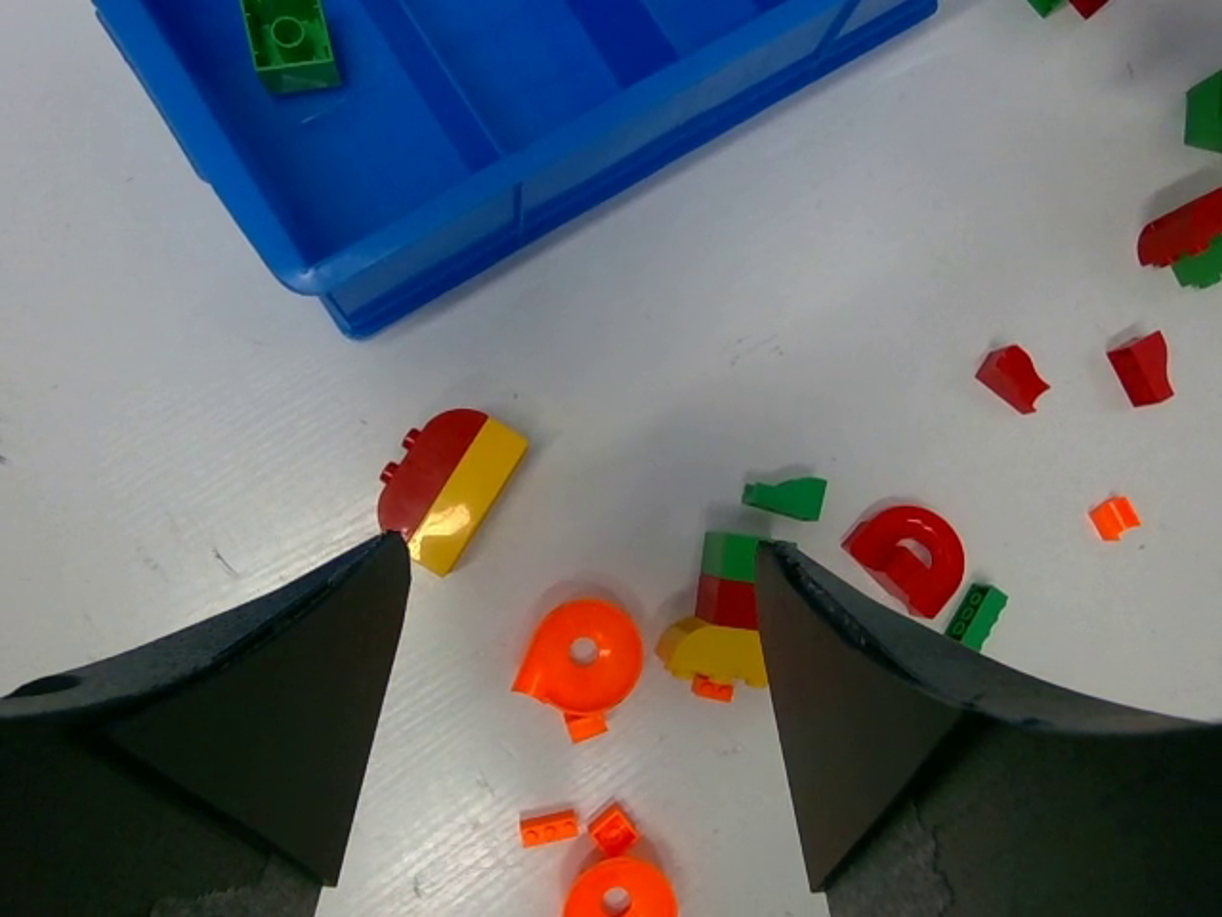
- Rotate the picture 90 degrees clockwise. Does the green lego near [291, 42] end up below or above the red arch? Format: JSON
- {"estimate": "above"}
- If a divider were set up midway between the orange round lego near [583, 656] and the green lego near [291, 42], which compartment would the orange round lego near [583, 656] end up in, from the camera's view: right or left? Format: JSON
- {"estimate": "right"}
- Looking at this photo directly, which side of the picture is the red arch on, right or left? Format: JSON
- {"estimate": "right"}
